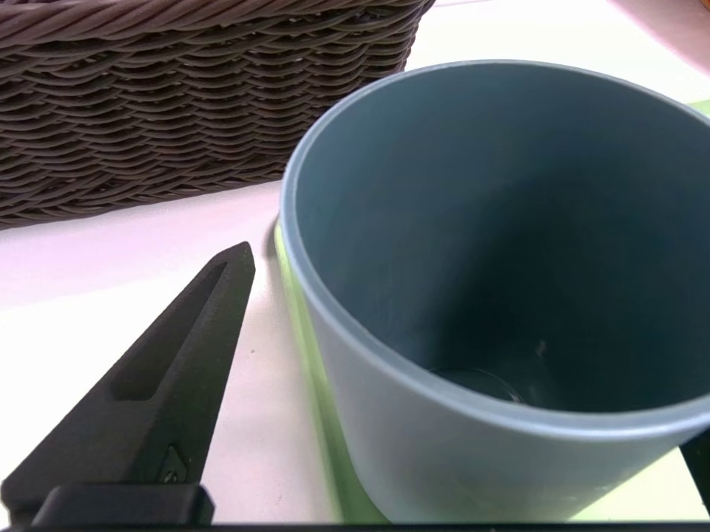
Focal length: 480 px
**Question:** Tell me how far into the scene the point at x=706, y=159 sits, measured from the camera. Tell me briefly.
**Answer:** The point at x=706, y=159 sits about 80 mm away.

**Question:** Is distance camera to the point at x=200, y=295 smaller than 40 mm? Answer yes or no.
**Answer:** No

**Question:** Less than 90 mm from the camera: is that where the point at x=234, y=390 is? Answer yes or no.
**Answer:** No

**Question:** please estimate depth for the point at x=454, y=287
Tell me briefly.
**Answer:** Estimated at 137 mm.

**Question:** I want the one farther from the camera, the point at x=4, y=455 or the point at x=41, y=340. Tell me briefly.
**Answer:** That's the point at x=41, y=340.

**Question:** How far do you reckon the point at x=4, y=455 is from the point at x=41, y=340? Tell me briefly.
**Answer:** My estimate is 44 mm.

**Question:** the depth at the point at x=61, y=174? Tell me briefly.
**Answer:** The depth is 203 mm.

